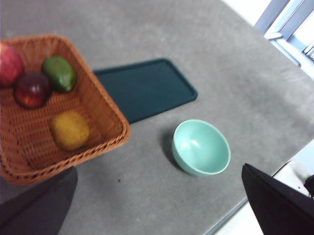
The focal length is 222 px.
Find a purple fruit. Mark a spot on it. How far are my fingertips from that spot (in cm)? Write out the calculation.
Where the fingertips would meet: pixel (162, 170), depth ≈ 12.3 cm
Purple fruit: pixel (32, 89), depth ≈ 37.4 cm
Forward = object depth - fingertip depth = 37.4 - 12.3 = 25.1 cm
Right of the fingertips ≈ -21.5 cm
Down from the fingertips ≈ -7.6 cm
Distance = sqrt(forward^2 + right^2 + down^2) = sqrt(25.1^2 + (-21.5)^2 + (-7.6)^2) = 33.9 cm
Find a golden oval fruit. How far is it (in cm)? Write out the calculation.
Pixel: (68, 129)
Edge pixels: (61, 113), (78, 147)
Apparent span = sqrt((78 - 61)^2 + (147 - 113)^2) = 38 px
Physical span ≈ 6.4 cm
Distance = focal length * physical span / apparent span = 222 * 6.4 / 38 = 37.4 cm
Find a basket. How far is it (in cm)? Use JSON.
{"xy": [105, 105], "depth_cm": 41.1}
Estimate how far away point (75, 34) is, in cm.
58.9
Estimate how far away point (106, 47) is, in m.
0.598
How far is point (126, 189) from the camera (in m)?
0.389
